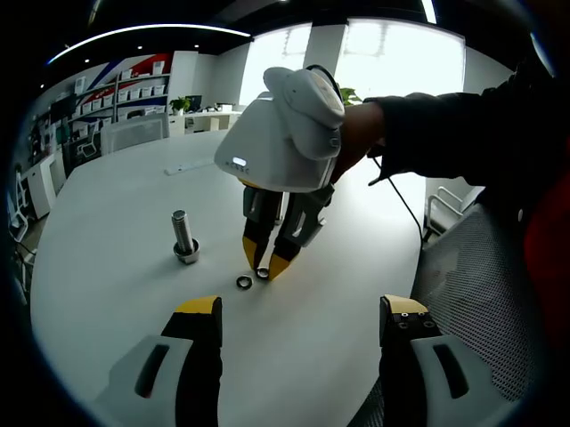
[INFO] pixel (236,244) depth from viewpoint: 25.9 centimeters.
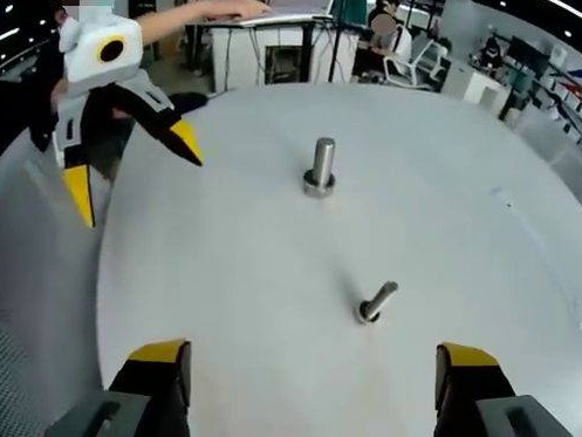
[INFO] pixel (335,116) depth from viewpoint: 43.3 centimeters.
